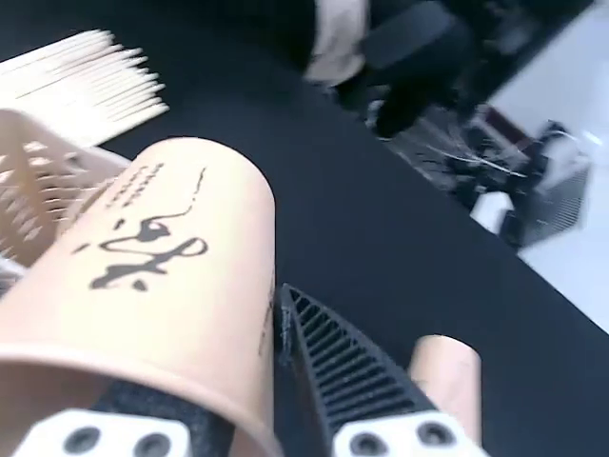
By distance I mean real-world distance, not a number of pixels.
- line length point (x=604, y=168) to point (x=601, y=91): 10.1 inches
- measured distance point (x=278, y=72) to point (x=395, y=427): 19.0 inches
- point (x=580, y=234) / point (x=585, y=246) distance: 1.5 inches
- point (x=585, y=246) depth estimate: 41.9 inches
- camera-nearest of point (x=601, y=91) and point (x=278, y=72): point (x=278, y=72)
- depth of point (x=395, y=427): 3.1 inches
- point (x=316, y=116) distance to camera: 19.8 inches
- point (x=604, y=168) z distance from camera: 43.8 inches
